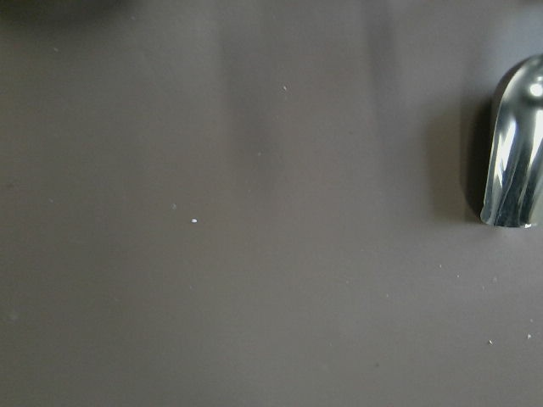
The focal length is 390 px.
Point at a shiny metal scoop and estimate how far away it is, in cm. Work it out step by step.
Position in the image: (513, 199)
Opposite edges: (512, 70), (512, 226)
Apparent size = 226 - 70 = 156 px
Real size ≈ 11.5 cm
Depth = focal length × real size / apparent size = 390 × 11.5 / 156 = 28.8 cm
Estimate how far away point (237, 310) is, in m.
0.287
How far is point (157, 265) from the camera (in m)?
0.276
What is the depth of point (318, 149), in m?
0.285
